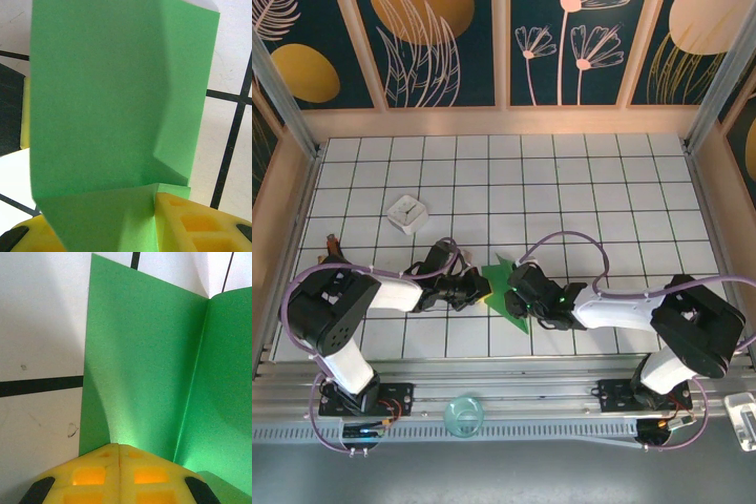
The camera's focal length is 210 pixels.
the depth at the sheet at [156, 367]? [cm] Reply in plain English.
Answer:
The z-distance from the camera to the sheet at [156, 367] is 10.0 centimeters.
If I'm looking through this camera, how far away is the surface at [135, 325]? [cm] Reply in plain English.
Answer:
Measured from the camera, the surface at [135, 325] is 8.0 centimeters away.
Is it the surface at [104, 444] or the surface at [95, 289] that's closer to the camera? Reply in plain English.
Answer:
Weighing the surface at [104, 444] against the surface at [95, 289] for camera distance, the nearer is the surface at [95, 289].
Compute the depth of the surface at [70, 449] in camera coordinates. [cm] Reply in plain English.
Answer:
The distance between the lens and the surface at [70, 449] is 7.1 centimeters.
